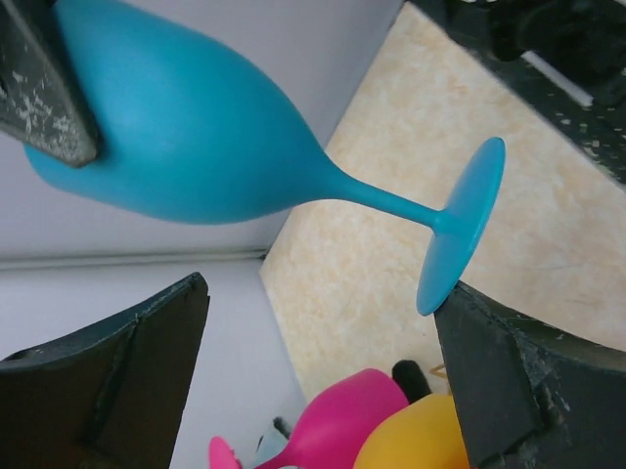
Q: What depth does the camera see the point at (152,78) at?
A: 12.8 cm
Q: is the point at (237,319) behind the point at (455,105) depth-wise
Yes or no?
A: Yes
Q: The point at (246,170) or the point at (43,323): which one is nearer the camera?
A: The point at (246,170)
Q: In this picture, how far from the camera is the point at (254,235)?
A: 100.7 cm
